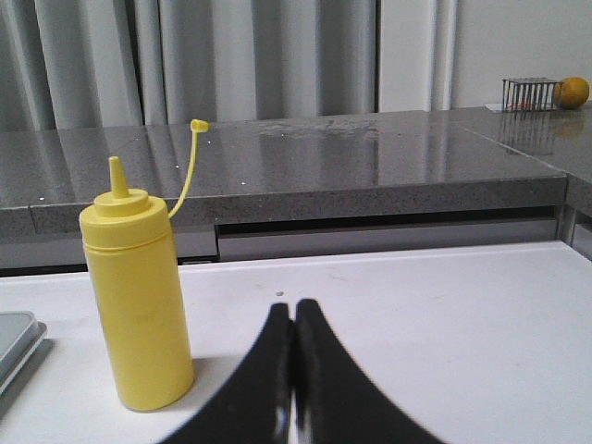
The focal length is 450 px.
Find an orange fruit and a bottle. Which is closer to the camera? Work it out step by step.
Orange fruit: pixel (572, 92), depth ≈ 101.1 cm
Bottle: pixel (130, 252), depth ≈ 31.9 cm
Comparison: 31.9 < 101.1
Closer: bottle
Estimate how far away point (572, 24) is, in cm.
109.6
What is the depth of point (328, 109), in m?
1.192
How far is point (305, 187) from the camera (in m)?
0.591
